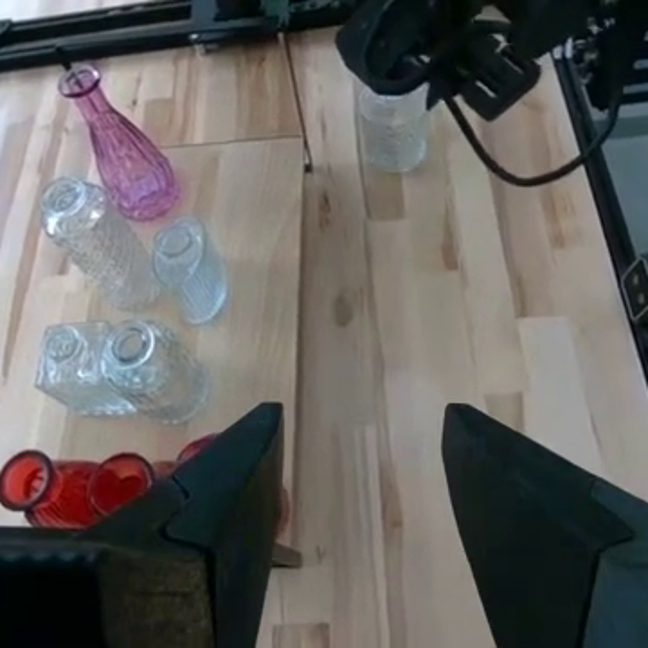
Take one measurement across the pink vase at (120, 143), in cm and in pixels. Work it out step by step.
True size ≈ 15.1 cm
Endpoints: (81, 63), (157, 216)
Size in the image = sqrt((157 - 81)^2 + (216 - 63)^2) = 171 px
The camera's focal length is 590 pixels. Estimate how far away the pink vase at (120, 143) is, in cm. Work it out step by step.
Depth = focal length * true size / size in the image = 590 * 15.1 / 171 = 52.1 cm
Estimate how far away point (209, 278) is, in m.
0.48
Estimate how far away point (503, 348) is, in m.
0.51
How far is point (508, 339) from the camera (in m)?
0.52
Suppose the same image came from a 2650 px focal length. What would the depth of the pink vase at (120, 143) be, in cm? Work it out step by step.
Depth = focal length * true size / size in the image = 2650 * 15.1 / 171 = 234.0 cm
